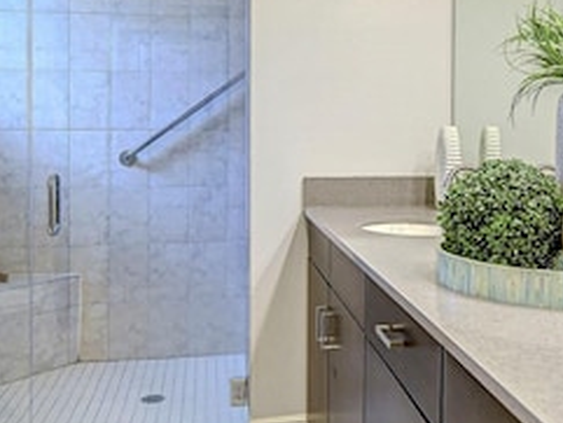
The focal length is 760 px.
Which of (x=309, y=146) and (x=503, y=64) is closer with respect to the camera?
(x=503, y=64)

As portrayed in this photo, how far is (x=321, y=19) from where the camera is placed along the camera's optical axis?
104 inches

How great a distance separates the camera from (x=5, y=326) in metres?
3.39

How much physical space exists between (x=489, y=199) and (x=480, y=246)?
9 cm

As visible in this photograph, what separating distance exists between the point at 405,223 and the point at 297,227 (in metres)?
0.53

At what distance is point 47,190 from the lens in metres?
3.38

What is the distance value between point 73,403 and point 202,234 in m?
0.84

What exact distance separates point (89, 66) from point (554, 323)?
2724 millimetres

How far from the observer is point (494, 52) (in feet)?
7.68

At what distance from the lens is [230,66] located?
3.44m

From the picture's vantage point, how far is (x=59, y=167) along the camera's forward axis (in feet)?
11.2

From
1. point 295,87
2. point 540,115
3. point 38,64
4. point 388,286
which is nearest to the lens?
point 388,286

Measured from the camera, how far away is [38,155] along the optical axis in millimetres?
3368

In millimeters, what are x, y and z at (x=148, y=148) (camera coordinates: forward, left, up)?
(3643, 584, 299)

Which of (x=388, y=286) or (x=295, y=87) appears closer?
(x=388, y=286)

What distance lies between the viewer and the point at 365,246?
6.08ft

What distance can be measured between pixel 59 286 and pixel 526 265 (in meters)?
2.57

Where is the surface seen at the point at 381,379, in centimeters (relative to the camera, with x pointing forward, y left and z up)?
(155, -21, -33)

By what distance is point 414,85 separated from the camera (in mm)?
2701

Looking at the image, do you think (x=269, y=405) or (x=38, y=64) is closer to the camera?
(x=269, y=405)

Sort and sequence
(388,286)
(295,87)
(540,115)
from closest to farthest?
(388,286)
(540,115)
(295,87)

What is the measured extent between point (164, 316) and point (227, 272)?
395mm

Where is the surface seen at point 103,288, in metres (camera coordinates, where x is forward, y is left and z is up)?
(3.63, 0.75, -0.32)
